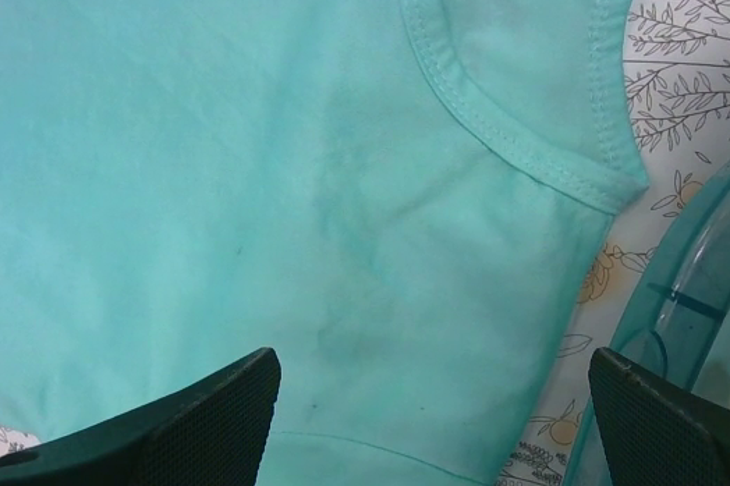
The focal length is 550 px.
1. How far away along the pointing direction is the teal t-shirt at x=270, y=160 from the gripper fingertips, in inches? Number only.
4.0
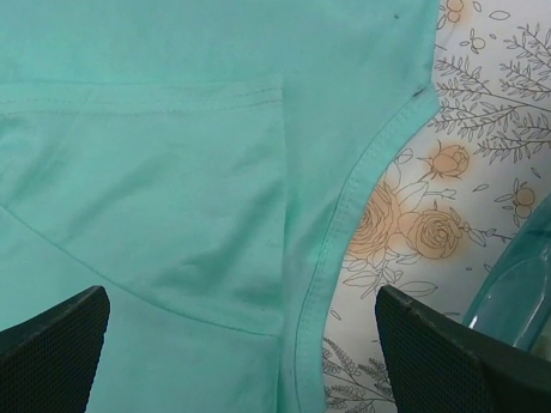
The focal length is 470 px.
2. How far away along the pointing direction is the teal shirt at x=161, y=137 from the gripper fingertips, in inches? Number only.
4.7
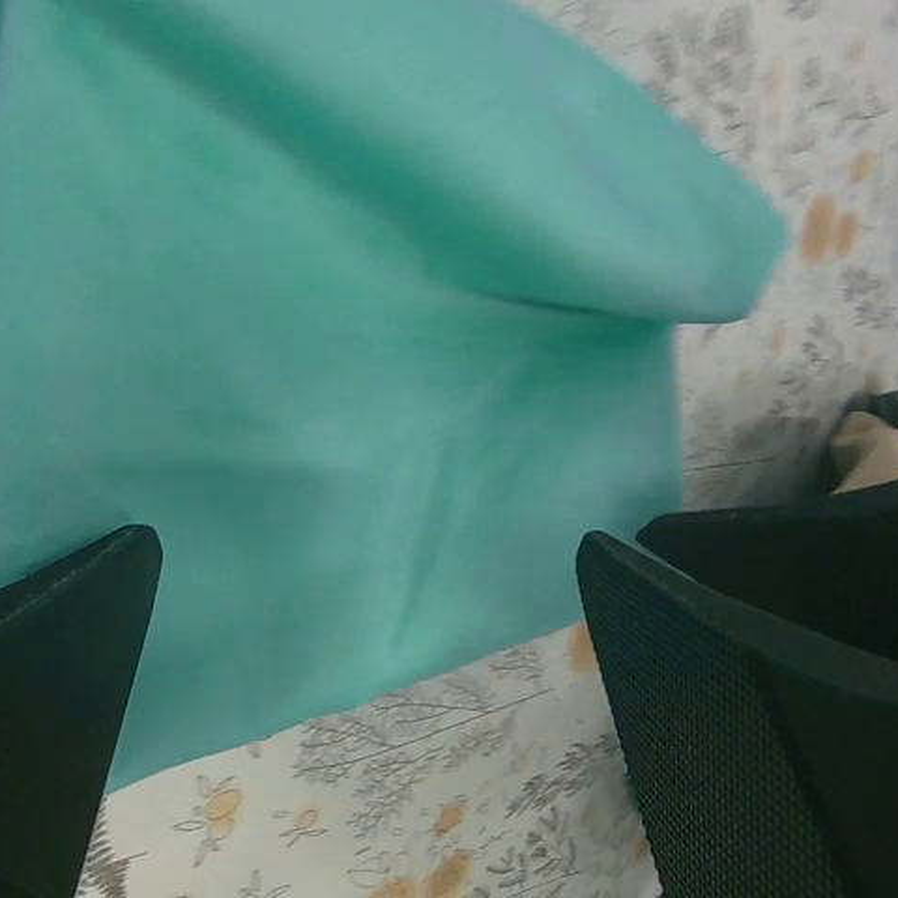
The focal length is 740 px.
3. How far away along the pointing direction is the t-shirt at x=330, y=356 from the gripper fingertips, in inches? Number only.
2.4
